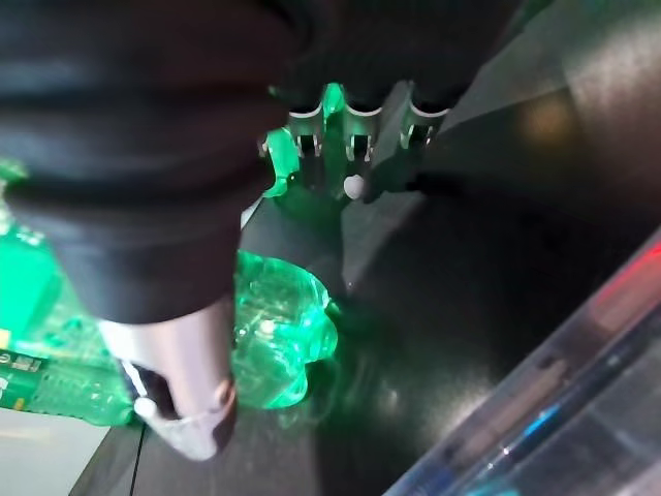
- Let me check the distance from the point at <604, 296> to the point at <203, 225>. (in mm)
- 101 millimetres or so.
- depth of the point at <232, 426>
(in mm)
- I'd estimate 106 millimetres.
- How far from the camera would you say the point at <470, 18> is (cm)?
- Roughly 6.6 centimetres.
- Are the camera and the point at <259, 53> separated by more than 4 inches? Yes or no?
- No
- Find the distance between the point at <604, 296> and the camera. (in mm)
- Around 85 millimetres.
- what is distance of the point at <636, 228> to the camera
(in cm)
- I'd estimate 8.5 centimetres.
